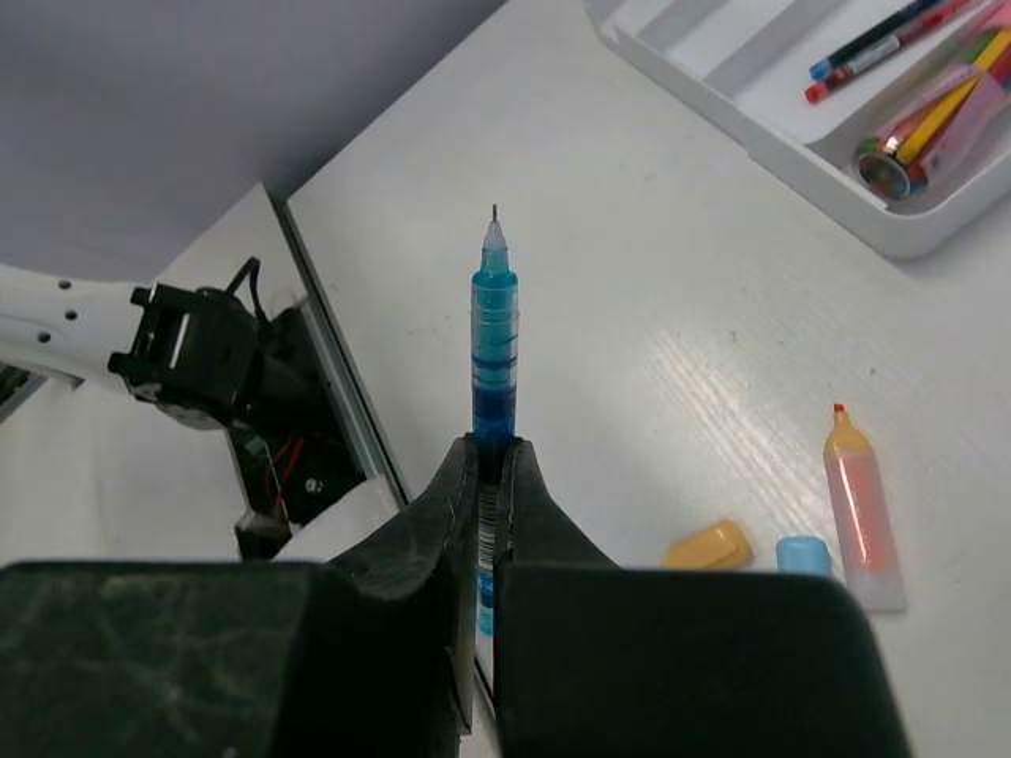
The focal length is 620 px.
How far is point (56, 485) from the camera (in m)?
0.652
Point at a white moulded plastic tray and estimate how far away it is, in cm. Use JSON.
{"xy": [735, 59], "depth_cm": 42.0}
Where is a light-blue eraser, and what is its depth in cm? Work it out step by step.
Position in the image: (798, 553)
Endpoints: (777, 555), (828, 555)
Size in pixels = 828 - 777 = 51 px
True size ≈ 2.4 cm
Depth = focal length · true size / size in pixels = 620 · 2.4 / 51 = 29.2 cm
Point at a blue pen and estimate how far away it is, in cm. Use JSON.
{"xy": [493, 285], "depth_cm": 12.3}
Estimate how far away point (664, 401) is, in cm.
38.2
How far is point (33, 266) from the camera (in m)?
0.627
